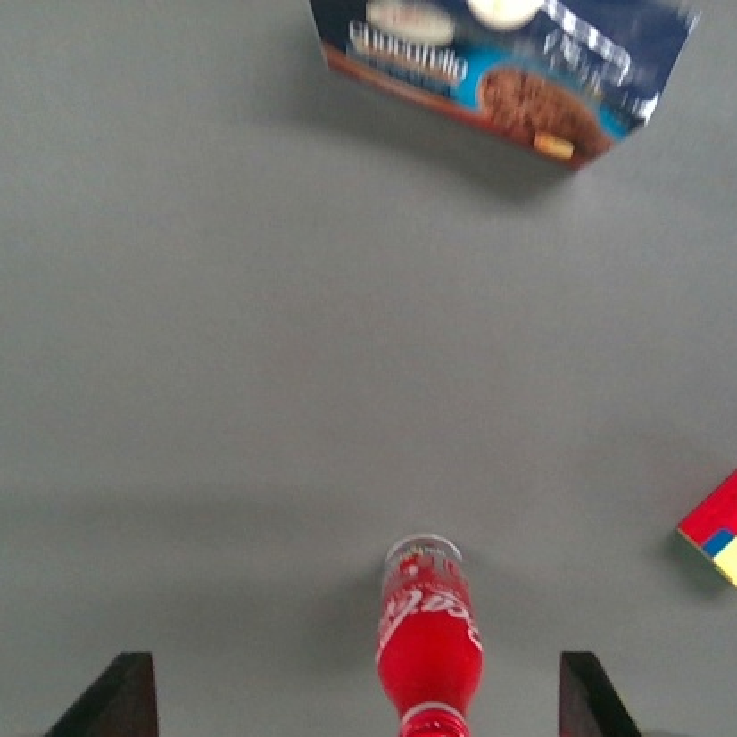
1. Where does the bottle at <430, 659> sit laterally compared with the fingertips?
Roughly 2.6 centimetres to the right.
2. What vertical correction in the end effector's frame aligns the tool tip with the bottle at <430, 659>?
Shift 7.1 centimetres down.
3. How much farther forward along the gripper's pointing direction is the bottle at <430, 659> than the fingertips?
Approximately 14.9 centimetres.
